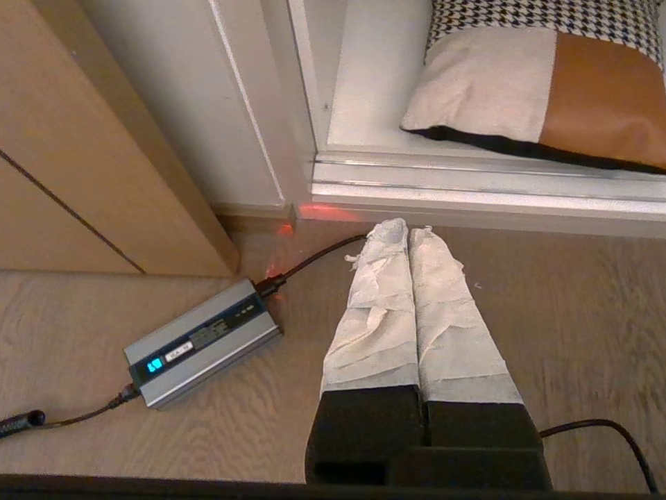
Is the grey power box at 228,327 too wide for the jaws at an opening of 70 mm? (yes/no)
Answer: yes
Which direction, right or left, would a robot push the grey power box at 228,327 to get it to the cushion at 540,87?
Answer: right
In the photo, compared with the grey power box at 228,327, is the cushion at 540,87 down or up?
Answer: up
